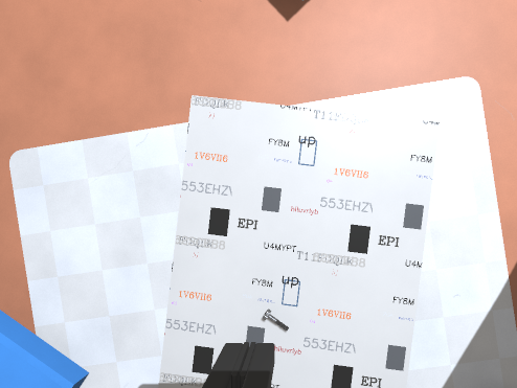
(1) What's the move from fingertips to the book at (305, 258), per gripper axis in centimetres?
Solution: right 2.8; up 3.6; forward 5.6
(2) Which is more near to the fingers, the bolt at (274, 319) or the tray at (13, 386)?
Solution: bolt
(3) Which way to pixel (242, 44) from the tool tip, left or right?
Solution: left
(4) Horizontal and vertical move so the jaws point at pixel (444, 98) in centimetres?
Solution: right 12.5; up 14.6
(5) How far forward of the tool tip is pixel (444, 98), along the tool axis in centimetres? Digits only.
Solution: 6.3
